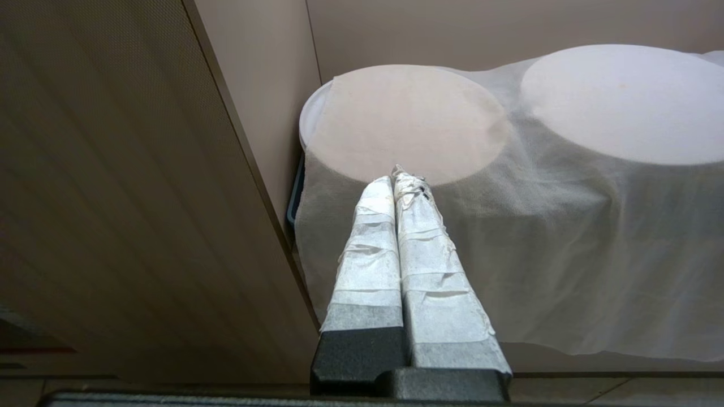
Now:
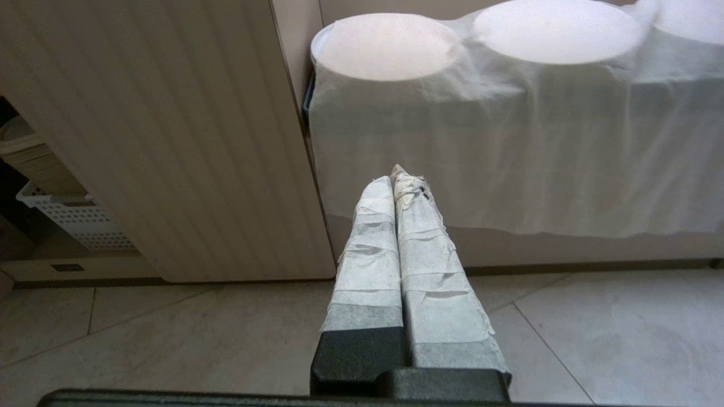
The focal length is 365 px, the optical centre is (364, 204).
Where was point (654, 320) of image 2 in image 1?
out of view
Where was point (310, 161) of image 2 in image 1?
[298, 279]
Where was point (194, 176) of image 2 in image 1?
[143, 293]
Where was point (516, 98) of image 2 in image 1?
[594, 209]
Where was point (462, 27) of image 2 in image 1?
[504, 87]
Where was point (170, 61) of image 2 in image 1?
[81, 172]
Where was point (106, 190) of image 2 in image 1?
[29, 303]
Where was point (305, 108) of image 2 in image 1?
[290, 219]
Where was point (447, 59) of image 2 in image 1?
[489, 143]
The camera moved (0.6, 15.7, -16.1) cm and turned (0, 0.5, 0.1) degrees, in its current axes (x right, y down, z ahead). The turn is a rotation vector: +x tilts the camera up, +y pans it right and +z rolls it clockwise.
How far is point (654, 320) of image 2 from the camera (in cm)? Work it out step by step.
In image 1: out of view, so can't triangulate
Depth: about 72.3 cm
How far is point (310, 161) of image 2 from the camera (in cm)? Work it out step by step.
In image 1: (298, 279)
Lens distortion: small
Corrected for the turn = (298, 279) rotated by (0, -0.5, -0.1) degrees = (295, 279)
Shift in y = 279 - 161 = 118 px
Pixels from centre = 279 - 204 = 75 px
Depth = (focal length * move down - pixels from centre * move ahead) / shift = (365 * 15.7 - 75 * (-16.1)) / 118 = (5730.5 - (-1207.5)) / 118 = 6938 / 118 = 58.8 cm
